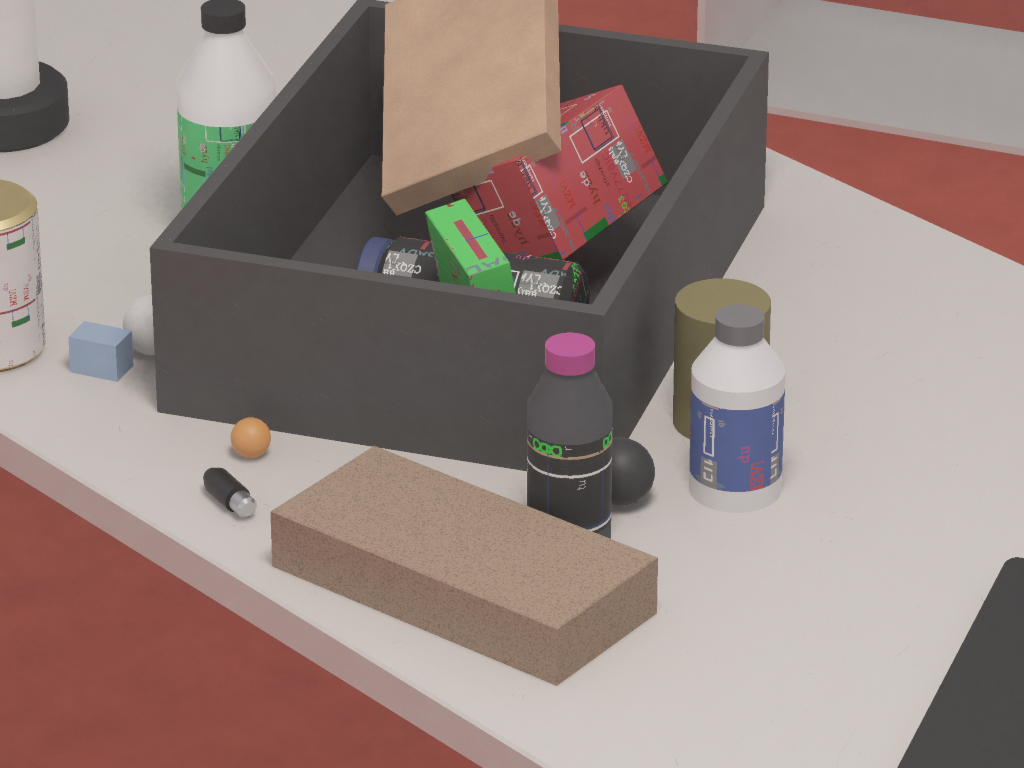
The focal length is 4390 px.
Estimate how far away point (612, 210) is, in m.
2.93
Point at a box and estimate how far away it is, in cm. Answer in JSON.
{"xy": [465, 93], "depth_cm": 292.5}
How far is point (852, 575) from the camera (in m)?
2.66
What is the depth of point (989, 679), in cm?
253.9
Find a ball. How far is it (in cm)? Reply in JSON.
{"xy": [630, 472], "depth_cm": 270.6}
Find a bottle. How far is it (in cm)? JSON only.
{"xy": [570, 437], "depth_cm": 263.5}
